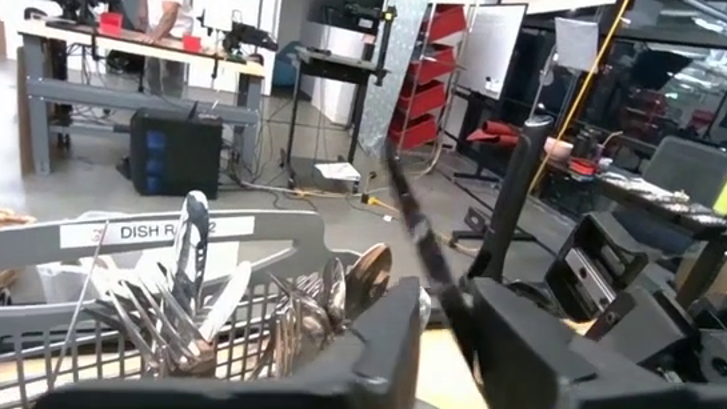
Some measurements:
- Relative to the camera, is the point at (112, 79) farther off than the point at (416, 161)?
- No
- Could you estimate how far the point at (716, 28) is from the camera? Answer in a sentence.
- I'd estimate 3.12m.
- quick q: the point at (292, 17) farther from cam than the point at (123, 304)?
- Yes
